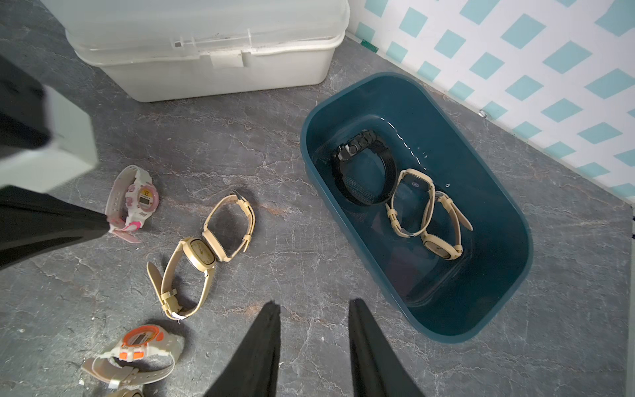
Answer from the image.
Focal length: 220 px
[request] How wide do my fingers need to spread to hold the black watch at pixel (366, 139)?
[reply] ~7.9 centimeters.
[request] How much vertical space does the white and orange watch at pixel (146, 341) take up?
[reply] ~3.2 centimeters.
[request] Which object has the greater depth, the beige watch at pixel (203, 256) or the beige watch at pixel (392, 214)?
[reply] The beige watch at pixel (392, 214).
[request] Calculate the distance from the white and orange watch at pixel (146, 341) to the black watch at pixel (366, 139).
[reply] ~27.7 centimeters.
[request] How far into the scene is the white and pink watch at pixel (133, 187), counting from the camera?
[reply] ~22.5 centimeters.
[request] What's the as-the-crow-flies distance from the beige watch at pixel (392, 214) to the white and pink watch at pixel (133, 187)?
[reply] ~27.9 centimeters.
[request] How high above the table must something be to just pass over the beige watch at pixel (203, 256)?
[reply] ~3.6 centimeters.
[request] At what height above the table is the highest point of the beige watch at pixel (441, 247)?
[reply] ~3.9 centimeters.
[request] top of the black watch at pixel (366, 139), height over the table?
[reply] ~5.0 centimeters.
